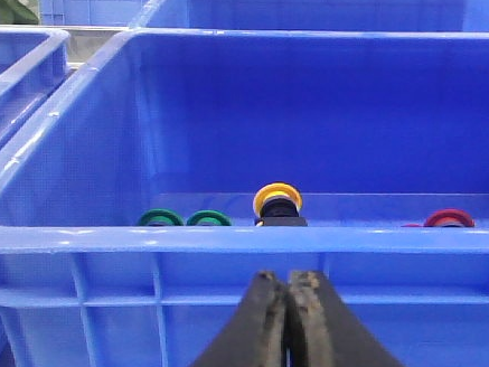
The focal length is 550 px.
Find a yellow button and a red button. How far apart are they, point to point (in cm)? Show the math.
Yellow button: pixel (279, 198), depth ≈ 42.4 cm
Red button: pixel (449, 219), depth ≈ 41.8 cm
Difference across the image ≈ 13.0 cm
Depth difference = 42.4 − 41.8 = 0.6 cm
Distance = √(difference across the image² + depth difference²) = √(13.0² + 0.6²) = 13.0 cm
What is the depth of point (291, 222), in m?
0.399
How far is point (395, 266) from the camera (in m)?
0.210
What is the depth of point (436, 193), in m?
0.551
